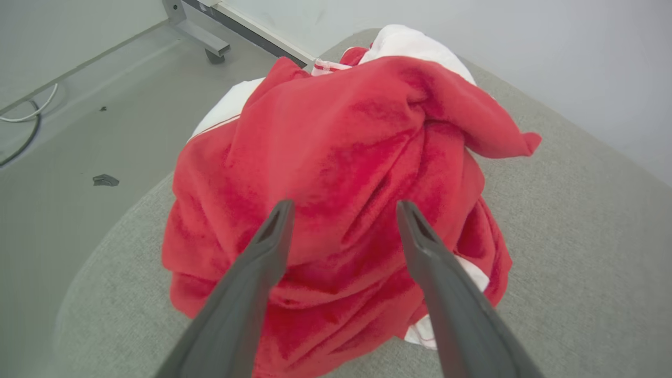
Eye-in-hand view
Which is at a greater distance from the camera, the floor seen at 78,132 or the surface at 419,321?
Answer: floor seen at 78,132
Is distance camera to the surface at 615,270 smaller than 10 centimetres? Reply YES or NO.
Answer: NO
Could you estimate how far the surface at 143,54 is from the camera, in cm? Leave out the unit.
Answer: 70.8
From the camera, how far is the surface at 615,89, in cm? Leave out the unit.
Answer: 37.6
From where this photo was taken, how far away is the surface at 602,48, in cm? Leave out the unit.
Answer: 35.1
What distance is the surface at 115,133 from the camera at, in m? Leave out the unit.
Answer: 0.591
